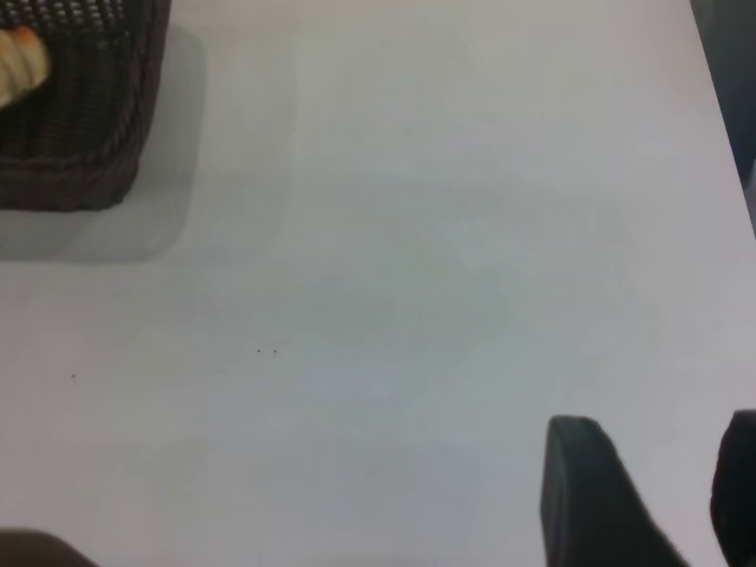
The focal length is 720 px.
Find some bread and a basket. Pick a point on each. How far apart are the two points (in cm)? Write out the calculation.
Bread: pixel (21, 65), depth ≈ 45.1 cm
Basket: pixel (84, 131), depth ≈ 48.5 cm
Offset across the image ≈ 4.2 cm
Depth offset = 48.5 - 45.1 = 3.4 cm
Distance = √(offset across the image² + depth offset²) = √(4.2² + 3.4²) = 5.4 cm
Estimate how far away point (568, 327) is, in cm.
45.7
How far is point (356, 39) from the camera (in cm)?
55.2
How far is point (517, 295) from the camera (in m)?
0.465
